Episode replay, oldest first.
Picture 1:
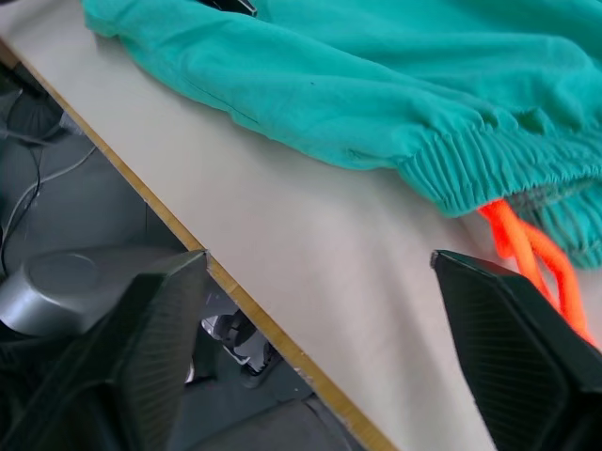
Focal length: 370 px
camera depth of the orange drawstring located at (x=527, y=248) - 12.0 cm.
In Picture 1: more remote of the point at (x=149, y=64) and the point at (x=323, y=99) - The point at (x=149, y=64).
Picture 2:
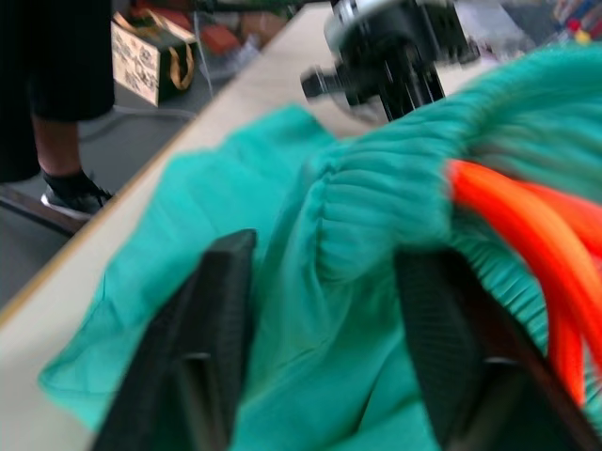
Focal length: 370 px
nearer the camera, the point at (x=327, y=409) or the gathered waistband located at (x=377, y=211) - The gathered waistband located at (x=377, y=211).
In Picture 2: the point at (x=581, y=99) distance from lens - 7.0 cm.
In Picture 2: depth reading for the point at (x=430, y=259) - 6.8 cm.
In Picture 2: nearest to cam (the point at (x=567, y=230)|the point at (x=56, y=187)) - The point at (x=567, y=230).
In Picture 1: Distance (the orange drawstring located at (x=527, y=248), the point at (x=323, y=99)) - 9.6 cm.
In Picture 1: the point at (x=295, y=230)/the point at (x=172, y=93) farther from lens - The point at (x=172, y=93).
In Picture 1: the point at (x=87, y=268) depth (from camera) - 35.8 cm.
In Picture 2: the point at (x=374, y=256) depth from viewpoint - 7.3 cm.
